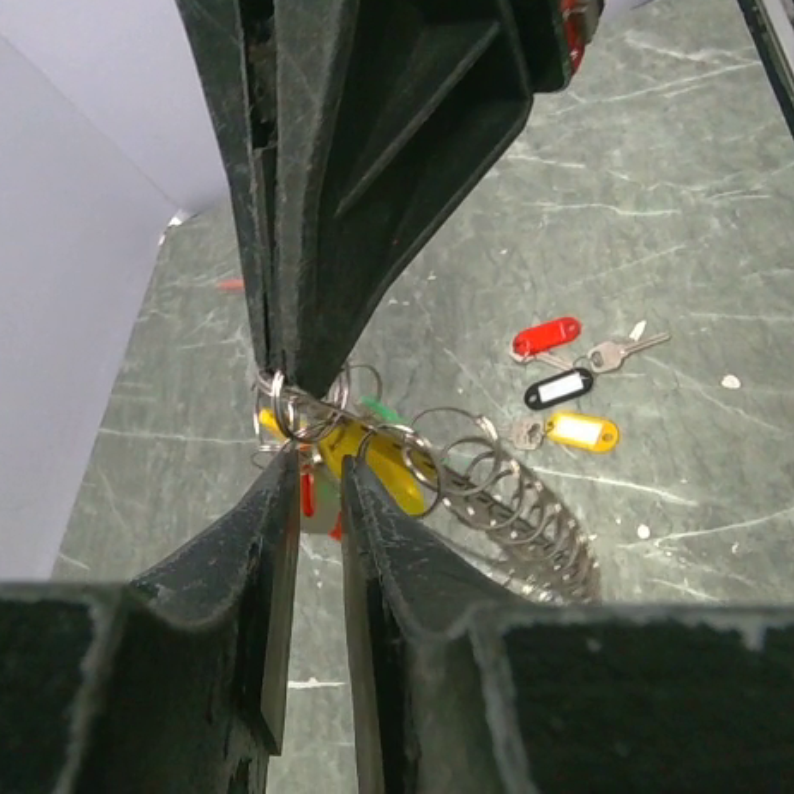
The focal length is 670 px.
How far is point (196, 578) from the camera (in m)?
0.081
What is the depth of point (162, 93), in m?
0.831
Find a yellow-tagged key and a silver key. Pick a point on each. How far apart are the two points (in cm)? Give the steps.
Yellow-tagged key: at (595, 434), depth ≈ 43.1 cm
Silver key: at (607, 355), depth ≈ 45.7 cm
Difference in the image plane ≈ 5.5 cm
Depth difference = 45.7 − 43.1 = 2.6 cm
Total distance = √(difference in the image plane² + depth difference²) = √(5.5² + 2.6²) = 6.1 cm
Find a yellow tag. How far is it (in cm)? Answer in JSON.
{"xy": [340, 443], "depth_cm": 15.2}
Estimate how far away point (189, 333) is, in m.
0.780
